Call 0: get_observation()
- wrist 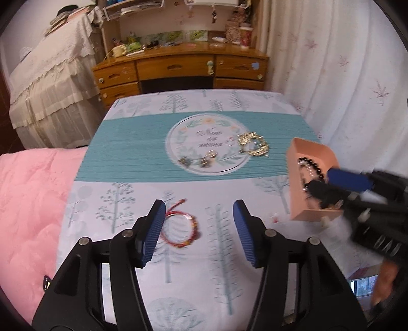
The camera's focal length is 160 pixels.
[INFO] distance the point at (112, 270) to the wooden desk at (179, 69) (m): 1.006
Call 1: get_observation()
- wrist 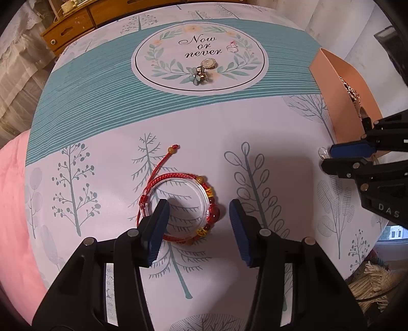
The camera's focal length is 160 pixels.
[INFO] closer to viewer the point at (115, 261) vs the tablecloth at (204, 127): point at (115, 261)
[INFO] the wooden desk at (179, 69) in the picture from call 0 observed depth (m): 0.844
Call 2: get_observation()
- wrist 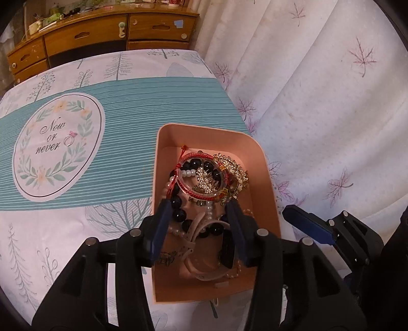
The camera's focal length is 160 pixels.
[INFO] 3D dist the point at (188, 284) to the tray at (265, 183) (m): 0.145
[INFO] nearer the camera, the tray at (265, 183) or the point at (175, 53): tray at (265, 183)
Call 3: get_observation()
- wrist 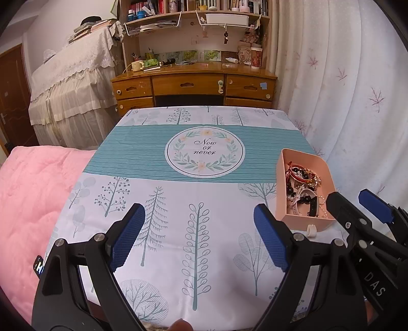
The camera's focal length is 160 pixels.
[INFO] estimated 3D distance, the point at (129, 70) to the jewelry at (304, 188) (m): 1.435
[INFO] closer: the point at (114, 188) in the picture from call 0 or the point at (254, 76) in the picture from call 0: point at (114, 188) in the picture from call 0
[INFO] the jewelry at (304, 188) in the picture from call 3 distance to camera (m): 0.252
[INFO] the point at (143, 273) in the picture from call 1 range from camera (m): 0.108
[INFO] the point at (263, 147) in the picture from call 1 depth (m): 0.142
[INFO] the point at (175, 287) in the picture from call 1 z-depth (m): 0.105
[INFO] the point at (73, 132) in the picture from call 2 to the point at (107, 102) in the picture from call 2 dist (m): 0.076
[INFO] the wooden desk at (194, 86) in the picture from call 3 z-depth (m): 0.953
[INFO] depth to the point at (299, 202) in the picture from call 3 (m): 0.261
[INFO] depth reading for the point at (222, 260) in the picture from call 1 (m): 0.113
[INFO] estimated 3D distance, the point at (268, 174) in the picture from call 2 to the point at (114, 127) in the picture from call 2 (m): 0.213
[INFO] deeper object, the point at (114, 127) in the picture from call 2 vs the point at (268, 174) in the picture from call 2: point at (114, 127) in the picture from call 2
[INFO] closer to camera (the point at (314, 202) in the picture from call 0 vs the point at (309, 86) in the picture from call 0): point at (314, 202) in the picture from call 0
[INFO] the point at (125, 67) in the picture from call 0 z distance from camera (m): 0.799
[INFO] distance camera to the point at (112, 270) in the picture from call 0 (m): 0.047
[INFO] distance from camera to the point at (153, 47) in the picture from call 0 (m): 0.919
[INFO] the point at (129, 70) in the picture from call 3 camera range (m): 1.097
